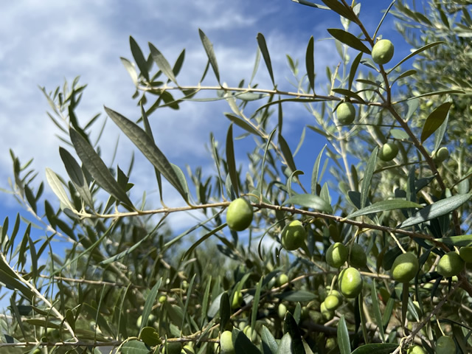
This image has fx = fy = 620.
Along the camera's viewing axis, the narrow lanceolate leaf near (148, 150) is 0.361 metres out.
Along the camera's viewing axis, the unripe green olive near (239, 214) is 0.361 metres out.
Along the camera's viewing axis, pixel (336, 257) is 0.402 metres out.
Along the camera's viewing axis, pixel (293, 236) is 0.401 metres out.
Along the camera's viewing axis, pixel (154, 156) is 0.365 metres out.
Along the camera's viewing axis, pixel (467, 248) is 0.389 metres out.
